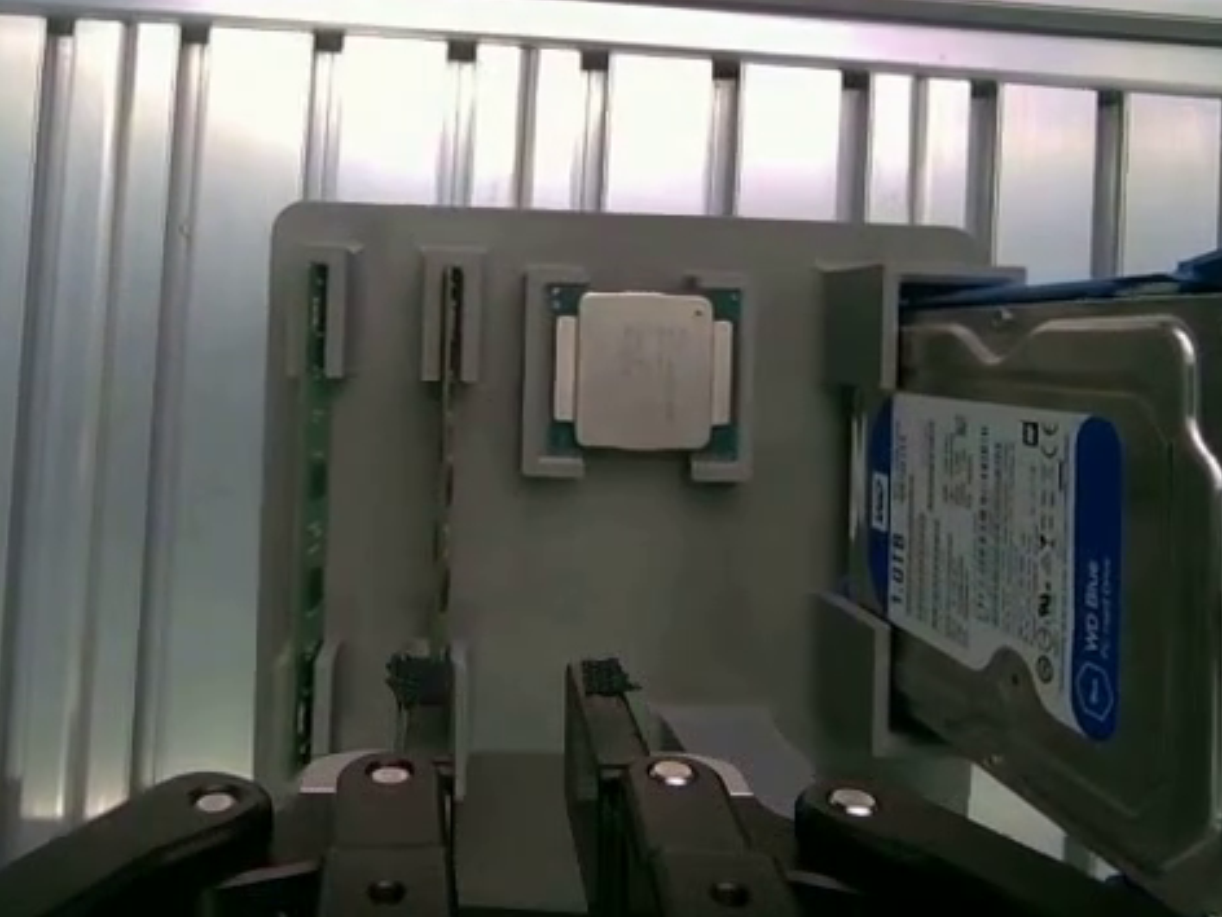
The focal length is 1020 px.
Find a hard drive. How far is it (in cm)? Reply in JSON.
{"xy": [1065, 511], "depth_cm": 19.3}
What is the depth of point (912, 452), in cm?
25.2
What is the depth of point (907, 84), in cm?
31.0
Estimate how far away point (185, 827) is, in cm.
9.4
